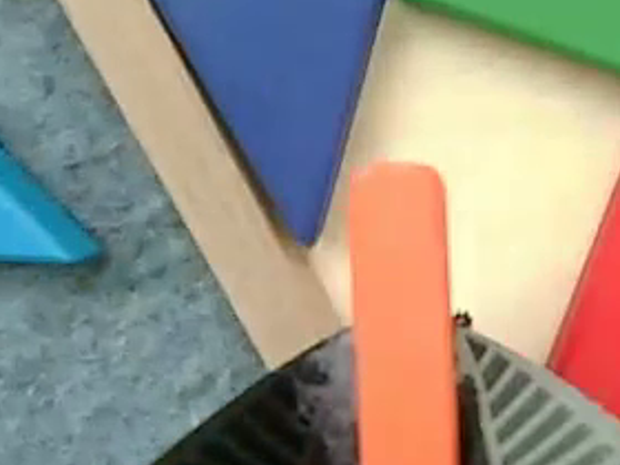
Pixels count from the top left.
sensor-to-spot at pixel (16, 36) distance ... 5.5 inches
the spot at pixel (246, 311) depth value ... 5.3 inches
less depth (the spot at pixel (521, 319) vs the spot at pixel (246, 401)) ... the spot at pixel (246, 401)
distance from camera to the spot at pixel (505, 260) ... 5.3 inches
